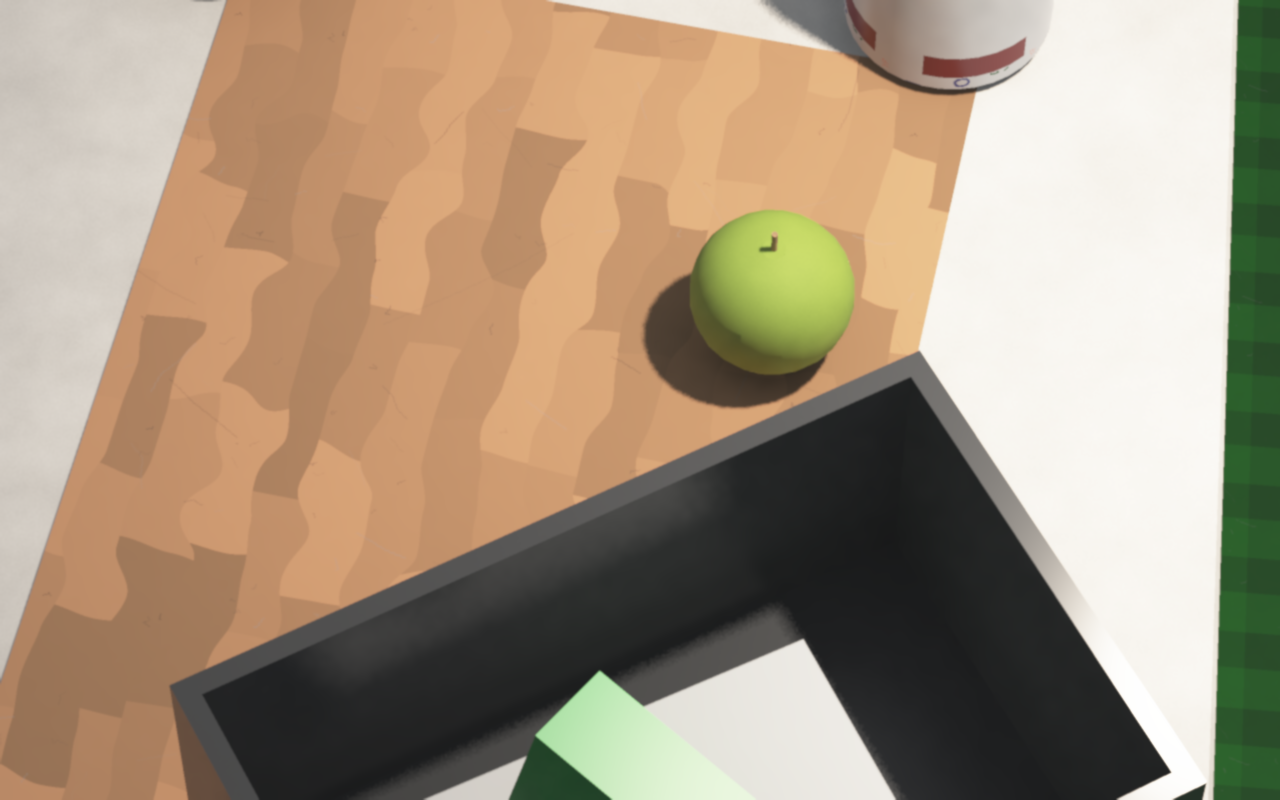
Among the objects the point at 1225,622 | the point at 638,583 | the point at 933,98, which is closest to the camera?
the point at 638,583

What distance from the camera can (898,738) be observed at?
1.783 metres

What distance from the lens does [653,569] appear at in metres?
1.750

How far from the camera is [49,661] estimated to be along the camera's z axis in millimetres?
1803

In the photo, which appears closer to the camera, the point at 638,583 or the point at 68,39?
the point at 638,583

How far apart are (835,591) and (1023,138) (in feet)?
0.753

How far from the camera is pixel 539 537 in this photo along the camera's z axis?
1693mm

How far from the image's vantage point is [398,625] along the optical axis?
168.9cm

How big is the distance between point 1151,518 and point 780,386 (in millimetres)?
154

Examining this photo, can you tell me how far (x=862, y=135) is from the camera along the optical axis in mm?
1935

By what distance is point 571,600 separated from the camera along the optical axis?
1738mm

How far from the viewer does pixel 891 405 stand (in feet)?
5.710

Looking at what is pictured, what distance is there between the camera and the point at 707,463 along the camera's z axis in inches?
67.34

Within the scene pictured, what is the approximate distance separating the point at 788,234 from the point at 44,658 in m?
0.327

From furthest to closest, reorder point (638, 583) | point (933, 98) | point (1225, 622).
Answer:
point (1225, 622) > point (933, 98) > point (638, 583)

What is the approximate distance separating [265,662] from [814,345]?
287 millimetres

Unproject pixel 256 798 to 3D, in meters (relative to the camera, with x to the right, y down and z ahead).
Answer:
(-0.131, 0.137, 1.637)

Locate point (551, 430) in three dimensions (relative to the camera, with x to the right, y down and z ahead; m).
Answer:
(-0.034, 0.012, 1.859)

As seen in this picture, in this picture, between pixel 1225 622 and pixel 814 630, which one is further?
pixel 1225 622

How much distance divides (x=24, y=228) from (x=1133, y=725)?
20.45 inches

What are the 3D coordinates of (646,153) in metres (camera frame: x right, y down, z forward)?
(0.003, -0.100, 1.930)

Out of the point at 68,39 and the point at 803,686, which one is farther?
the point at 68,39

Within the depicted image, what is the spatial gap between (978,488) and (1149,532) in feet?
0.481
